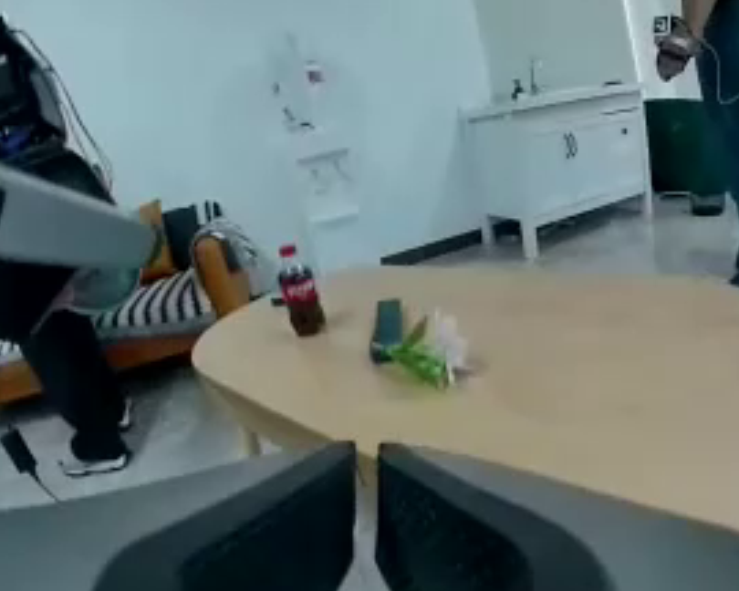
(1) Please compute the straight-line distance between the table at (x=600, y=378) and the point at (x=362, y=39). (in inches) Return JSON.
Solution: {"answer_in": 85}
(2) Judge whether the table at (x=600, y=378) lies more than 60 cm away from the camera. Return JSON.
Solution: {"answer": false}
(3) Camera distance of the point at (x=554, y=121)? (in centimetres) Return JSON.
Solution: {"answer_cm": 189}
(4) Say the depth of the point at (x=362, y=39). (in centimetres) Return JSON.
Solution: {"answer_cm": 198}
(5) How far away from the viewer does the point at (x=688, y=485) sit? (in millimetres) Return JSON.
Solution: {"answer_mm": 285}
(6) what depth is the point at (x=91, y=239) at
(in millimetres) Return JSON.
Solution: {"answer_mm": 153}
